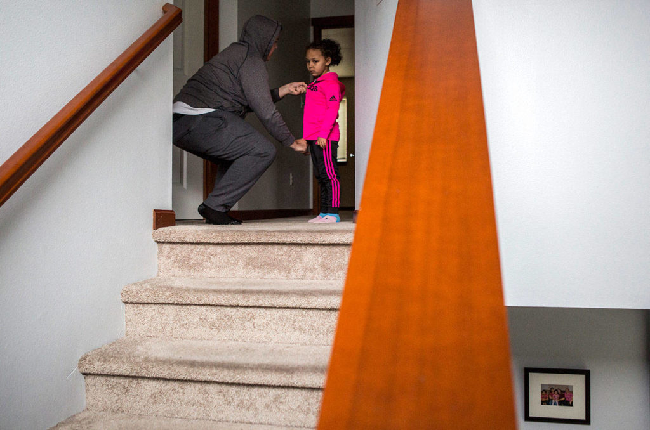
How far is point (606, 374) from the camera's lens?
79.8 inches

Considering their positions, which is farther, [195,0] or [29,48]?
[195,0]

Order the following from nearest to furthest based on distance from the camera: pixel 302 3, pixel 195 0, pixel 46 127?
pixel 46 127, pixel 195 0, pixel 302 3

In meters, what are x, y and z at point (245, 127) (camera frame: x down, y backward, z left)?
(-0.42, -2.10, 0.38)

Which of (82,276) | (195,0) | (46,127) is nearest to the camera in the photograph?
(46,127)

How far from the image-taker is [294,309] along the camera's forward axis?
4.27ft

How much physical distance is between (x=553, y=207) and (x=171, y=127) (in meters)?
1.44

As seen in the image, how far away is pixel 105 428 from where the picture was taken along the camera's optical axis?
1.09 meters

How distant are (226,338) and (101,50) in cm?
97

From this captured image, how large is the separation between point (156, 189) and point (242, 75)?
0.78 meters

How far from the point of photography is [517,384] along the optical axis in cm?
204

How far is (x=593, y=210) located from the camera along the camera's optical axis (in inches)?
48.4

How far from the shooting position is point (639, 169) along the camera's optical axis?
3.97 ft

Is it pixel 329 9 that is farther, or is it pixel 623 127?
pixel 329 9

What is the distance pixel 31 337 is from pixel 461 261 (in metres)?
1.13

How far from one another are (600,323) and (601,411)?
1.30 feet

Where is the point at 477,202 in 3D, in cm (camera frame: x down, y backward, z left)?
(-1, -36, -12)

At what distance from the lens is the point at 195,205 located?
2932mm

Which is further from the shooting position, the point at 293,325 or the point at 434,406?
the point at 293,325

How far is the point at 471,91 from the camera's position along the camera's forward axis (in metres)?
0.47

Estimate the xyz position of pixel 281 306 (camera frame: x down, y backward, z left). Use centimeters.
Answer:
(27, -130, 13)

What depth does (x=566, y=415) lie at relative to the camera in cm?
204

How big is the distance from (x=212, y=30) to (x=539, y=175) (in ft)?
8.30
